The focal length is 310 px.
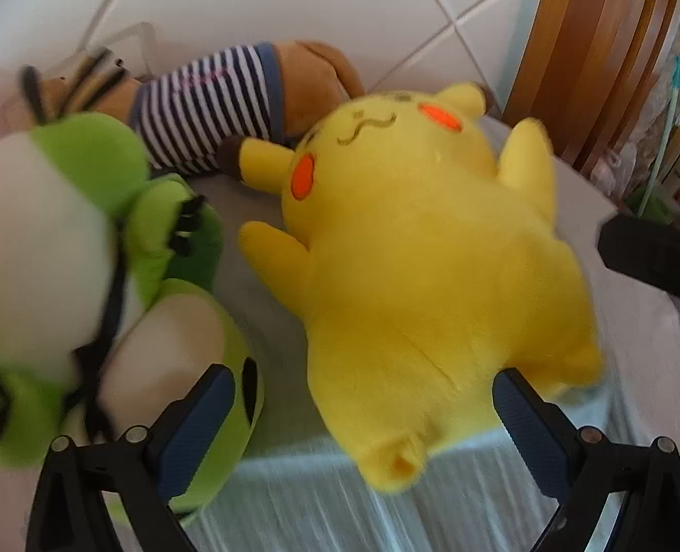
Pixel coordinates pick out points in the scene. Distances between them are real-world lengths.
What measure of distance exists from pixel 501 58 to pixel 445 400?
25.12 inches

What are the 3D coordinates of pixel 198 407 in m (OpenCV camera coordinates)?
(-0.044, 0.040, 0.083)

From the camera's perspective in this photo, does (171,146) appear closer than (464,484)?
No

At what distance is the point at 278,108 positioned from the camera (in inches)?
10.15

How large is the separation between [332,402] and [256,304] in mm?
118

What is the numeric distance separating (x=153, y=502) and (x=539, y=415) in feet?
0.327

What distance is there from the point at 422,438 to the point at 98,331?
0.436 feet

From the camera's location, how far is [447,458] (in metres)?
0.161

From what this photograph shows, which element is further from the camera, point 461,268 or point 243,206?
point 243,206

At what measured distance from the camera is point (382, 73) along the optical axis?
16.73 inches

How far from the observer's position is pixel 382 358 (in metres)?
0.112

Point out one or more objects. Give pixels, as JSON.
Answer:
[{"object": "Pikachu", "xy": [423, 270]}]

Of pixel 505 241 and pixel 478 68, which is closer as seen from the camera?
pixel 505 241

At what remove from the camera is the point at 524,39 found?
40.6cm

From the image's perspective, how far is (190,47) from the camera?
0.956 ft

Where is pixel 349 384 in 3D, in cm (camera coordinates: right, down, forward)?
(0.3, 4.0, 11.2)

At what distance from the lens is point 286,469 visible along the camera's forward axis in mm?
157

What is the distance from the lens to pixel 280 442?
6.54 inches
